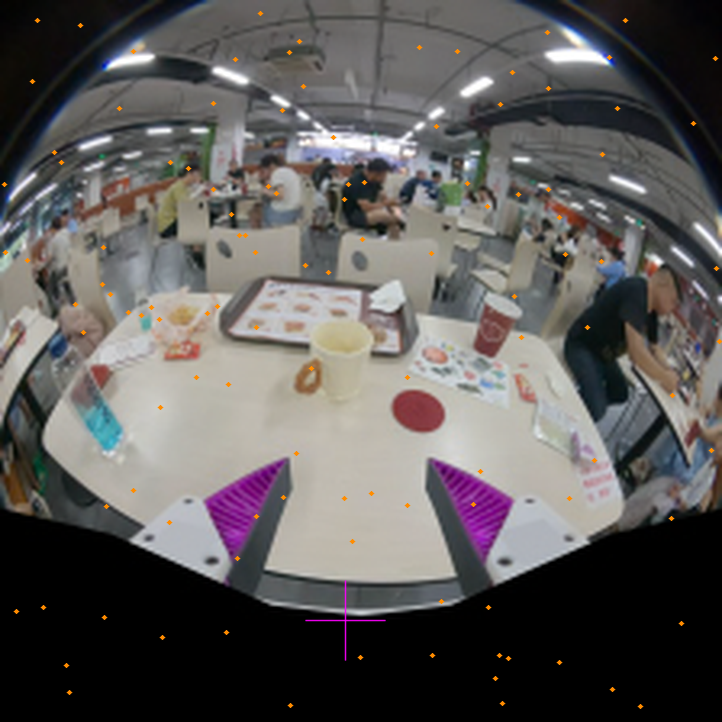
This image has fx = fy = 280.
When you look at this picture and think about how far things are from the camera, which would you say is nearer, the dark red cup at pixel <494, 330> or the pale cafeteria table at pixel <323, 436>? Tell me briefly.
Looks like the pale cafeteria table.
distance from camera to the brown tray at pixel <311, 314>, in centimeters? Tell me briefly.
Around 62 cm.
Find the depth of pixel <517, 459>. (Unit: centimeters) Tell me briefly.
39 cm or so.
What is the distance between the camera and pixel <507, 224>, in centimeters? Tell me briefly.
540 cm.
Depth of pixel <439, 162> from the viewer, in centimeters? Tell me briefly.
That's 611 cm.
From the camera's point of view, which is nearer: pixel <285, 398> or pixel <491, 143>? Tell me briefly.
Pixel <285, 398>, by the look of it.
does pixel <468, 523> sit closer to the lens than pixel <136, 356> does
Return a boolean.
true
